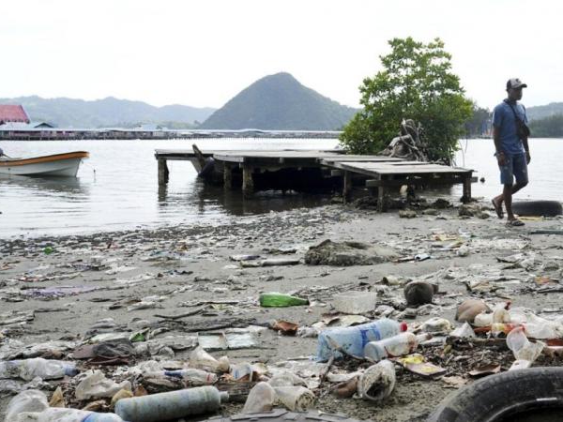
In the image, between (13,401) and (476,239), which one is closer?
(13,401)

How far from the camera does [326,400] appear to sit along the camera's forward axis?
3.04 meters

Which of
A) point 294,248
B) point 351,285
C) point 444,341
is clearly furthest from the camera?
point 294,248

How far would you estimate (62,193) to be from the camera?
24.0m

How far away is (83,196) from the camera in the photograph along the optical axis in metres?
23.1

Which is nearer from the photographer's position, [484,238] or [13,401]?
[13,401]

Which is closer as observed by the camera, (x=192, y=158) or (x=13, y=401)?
(x=13, y=401)

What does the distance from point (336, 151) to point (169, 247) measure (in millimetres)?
17062

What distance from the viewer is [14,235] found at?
13.0m

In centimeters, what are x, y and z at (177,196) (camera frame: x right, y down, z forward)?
(-376, -53, 2296)

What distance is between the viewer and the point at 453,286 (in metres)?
5.41

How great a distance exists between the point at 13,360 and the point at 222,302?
6.43 ft

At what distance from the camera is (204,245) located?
9881mm

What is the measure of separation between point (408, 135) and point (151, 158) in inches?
1791

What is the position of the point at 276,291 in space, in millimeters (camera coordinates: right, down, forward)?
(-47, 742, 5834)

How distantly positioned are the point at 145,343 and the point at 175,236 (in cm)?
754

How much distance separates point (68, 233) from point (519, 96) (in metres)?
9.36

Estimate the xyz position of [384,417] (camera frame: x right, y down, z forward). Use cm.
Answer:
(46, 93, 282)

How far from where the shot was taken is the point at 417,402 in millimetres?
2957

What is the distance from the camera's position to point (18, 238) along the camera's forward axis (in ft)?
40.7

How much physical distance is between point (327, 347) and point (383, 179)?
409 inches

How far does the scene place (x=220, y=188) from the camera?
2512 cm

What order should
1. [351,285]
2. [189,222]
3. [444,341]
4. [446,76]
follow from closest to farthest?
1. [444,341]
2. [351,285]
3. [189,222]
4. [446,76]
